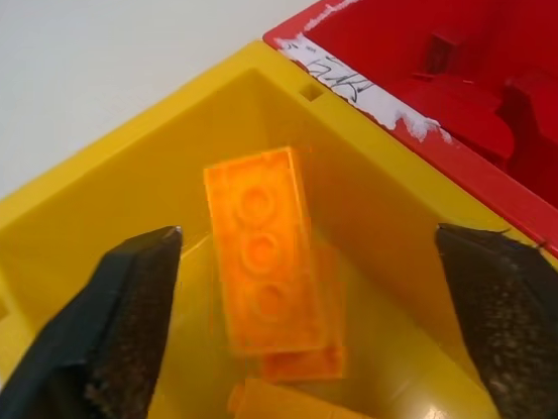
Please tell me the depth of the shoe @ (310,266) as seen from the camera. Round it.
shoe not found
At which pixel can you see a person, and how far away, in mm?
no person in this image
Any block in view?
yes
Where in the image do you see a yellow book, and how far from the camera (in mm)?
not in frame
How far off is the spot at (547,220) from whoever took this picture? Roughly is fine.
100 millimeters
